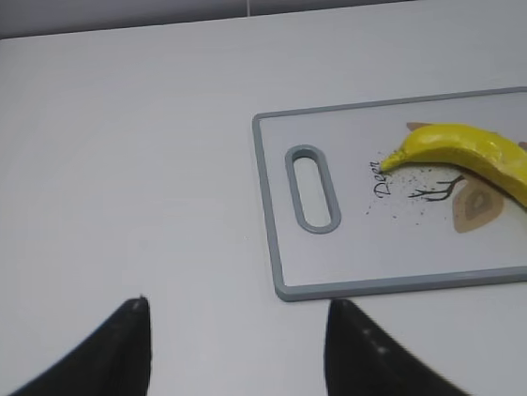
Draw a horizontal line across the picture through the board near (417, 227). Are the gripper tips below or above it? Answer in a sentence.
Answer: The gripper tips appear below the board near (417, 227) in the picture.
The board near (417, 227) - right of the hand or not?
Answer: yes
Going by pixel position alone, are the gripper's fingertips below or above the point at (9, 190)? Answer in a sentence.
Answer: The gripper's fingertips appear below the point at (9, 190) in the camera image.
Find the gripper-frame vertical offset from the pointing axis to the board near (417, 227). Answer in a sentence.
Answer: In the gripper's own frame, the vertical correction needed to align with the board near (417, 227) is 0.081 meters down.
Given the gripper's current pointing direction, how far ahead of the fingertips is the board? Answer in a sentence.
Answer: The approach depth from the fingertips to the board is about 0.270 meters.
